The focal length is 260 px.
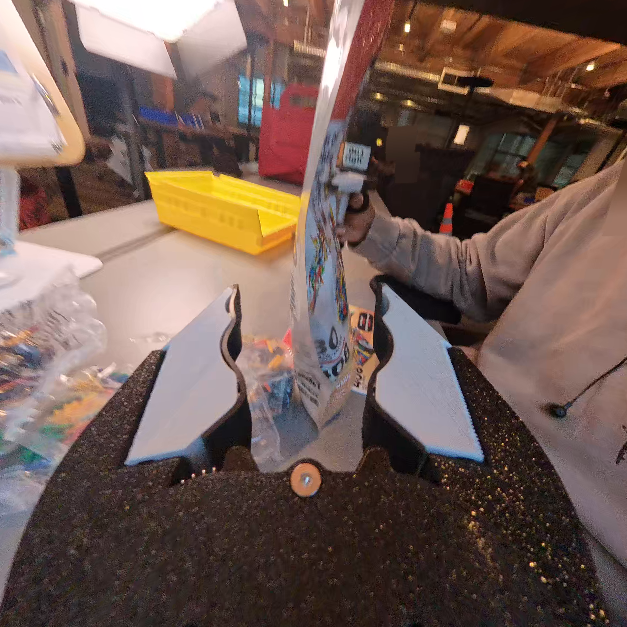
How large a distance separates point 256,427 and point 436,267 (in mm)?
409

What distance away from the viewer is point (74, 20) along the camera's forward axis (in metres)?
0.496

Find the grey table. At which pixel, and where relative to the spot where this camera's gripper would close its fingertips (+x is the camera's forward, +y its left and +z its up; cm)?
(152, 271), offset (28.6, 26.8, 5.6)

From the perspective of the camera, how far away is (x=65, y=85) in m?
3.377

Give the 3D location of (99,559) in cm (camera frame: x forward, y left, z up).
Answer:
(4.3, 3.5, -4.0)

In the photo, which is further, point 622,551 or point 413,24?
point 413,24

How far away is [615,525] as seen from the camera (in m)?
0.199

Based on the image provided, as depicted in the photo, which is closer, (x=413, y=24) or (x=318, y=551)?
(x=318, y=551)

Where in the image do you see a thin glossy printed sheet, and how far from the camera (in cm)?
(325,237), 18.1 cm

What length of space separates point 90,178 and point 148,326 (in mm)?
4156

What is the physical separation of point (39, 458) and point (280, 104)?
1191 mm

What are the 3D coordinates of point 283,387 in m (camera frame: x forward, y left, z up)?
(0.251, 0.029, -0.071)

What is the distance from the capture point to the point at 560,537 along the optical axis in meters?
0.048

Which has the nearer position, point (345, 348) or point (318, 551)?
point (318, 551)

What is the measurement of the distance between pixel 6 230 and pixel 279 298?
15.47 inches

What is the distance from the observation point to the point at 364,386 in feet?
1.028

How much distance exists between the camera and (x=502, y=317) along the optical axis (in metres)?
0.353

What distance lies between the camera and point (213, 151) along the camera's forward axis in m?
3.448

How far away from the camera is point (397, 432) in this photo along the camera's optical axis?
6.7 cm
